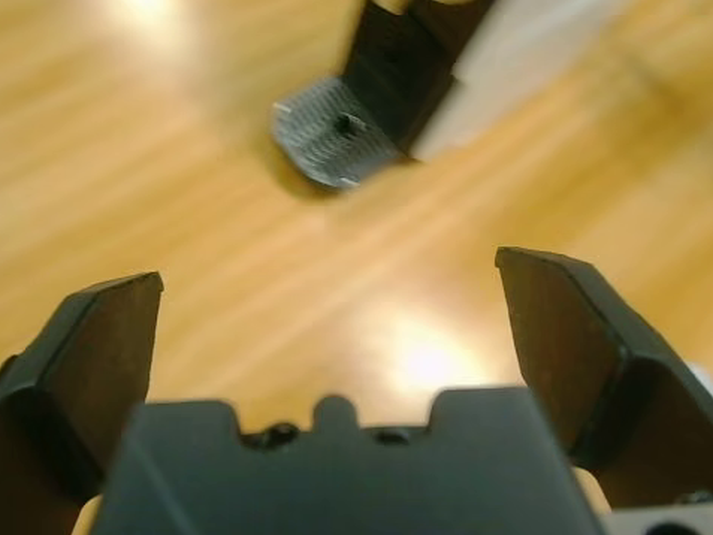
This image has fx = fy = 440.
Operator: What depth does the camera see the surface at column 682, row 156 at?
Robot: From where the picture was taken, the surface at column 682, row 156 is about 46.9 centimeters away.
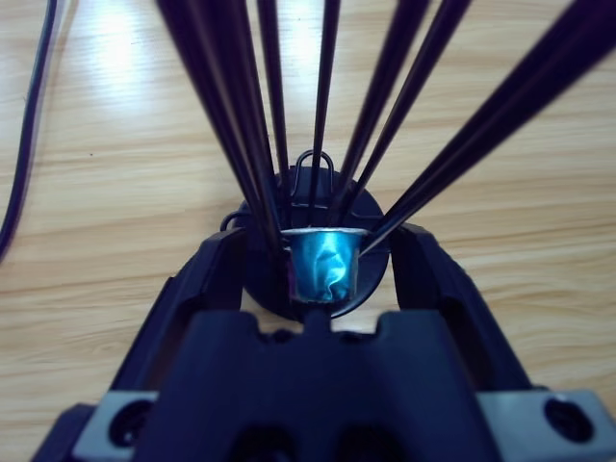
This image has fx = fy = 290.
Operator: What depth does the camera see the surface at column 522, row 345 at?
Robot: From where the picture was taken, the surface at column 522, row 345 is about 20.1 centimeters away.
